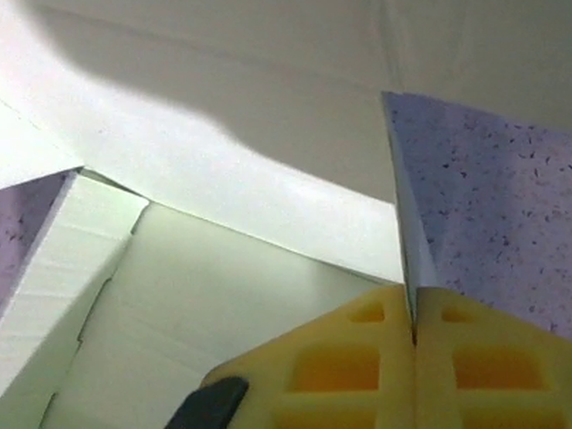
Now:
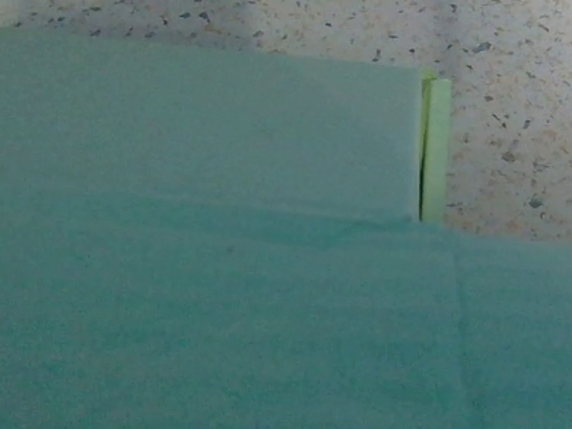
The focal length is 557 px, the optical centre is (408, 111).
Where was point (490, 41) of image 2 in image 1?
out of view
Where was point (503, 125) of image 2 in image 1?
out of view
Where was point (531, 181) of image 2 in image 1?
out of view
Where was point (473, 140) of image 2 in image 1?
out of view
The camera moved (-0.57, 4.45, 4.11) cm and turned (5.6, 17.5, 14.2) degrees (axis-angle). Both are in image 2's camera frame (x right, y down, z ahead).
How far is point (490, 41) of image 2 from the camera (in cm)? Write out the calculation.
Match in image 1: out of view, so can't triangulate
Estimated depth ≈ 20.6 cm
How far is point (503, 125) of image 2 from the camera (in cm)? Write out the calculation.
Match in image 1: out of view, so can't triangulate
Estimated depth ≈ 18.9 cm
